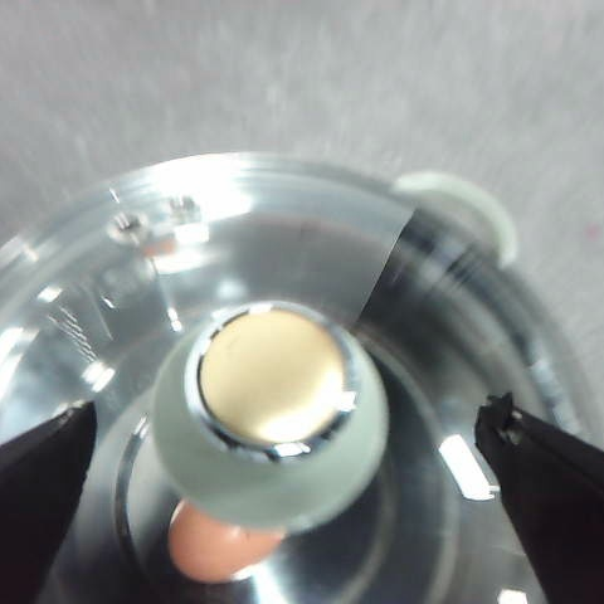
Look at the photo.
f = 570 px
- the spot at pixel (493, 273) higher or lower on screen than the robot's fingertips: higher
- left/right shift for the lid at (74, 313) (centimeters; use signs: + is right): -8.4
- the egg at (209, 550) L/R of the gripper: left
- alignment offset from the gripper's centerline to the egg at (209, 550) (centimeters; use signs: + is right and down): -3.3, 10.5
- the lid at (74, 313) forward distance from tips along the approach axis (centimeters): 9.4
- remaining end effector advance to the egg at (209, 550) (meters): 0.069
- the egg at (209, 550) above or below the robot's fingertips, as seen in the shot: below
